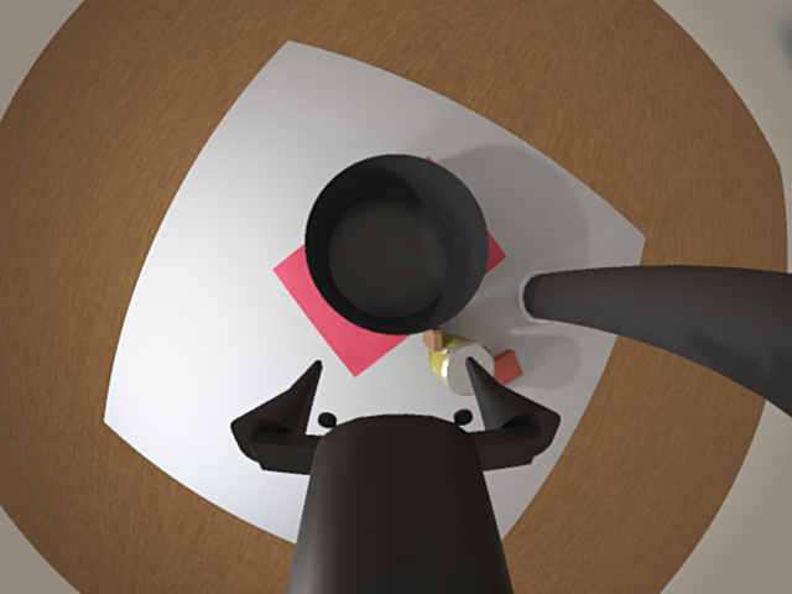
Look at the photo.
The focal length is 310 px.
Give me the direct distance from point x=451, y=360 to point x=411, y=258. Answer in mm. 183
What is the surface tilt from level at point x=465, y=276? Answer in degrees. 83
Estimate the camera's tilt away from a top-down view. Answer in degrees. 5
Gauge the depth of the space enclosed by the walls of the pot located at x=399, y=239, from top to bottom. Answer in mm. 118
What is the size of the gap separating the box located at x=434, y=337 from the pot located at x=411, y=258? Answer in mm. 8
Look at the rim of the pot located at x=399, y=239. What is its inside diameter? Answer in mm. 229
